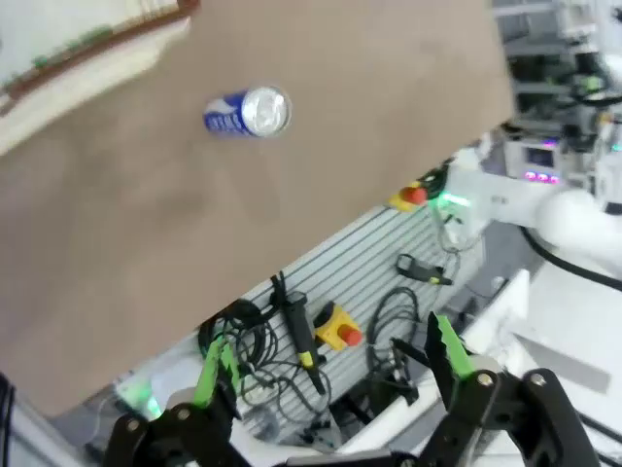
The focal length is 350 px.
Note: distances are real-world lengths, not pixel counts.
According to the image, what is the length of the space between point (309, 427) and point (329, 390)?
0.398 ft

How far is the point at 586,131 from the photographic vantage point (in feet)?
6.021

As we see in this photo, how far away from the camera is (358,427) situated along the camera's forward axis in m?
0.870

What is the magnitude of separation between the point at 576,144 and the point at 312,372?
8.653 ft

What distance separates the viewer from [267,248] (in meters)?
0.505

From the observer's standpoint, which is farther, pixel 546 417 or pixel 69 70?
pixel 69 70

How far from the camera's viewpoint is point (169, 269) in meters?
0.432

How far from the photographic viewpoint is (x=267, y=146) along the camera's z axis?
0.466 metres

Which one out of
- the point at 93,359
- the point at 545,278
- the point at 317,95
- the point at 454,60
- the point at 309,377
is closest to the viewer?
the point at 93,359

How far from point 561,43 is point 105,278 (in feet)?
8.748

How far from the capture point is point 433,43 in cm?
59.2

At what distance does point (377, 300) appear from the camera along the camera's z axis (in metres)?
0.864

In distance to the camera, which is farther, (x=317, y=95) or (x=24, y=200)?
(x=317, y=95)

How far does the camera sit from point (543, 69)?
193.6 centimetres

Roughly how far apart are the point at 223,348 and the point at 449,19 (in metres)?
0.765

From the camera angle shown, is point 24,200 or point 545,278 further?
point 545,278

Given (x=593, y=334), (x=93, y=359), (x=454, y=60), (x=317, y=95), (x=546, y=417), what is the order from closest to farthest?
(x=546, y=417) < (x=93, y=359) < (x=317, y=95) < (x=454, y=60) < (x=593, y=334)

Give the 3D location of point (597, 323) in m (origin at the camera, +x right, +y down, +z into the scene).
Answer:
(2.620, 0.769, 2.416)

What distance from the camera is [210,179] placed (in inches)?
17.12

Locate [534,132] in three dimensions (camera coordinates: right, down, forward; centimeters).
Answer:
(178.7, -86.2, 236.1)

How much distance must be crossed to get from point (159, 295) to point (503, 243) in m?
2.935

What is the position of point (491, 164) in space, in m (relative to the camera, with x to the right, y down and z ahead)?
(1.430, -0.598, 2.529)

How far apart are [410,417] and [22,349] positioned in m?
0.978
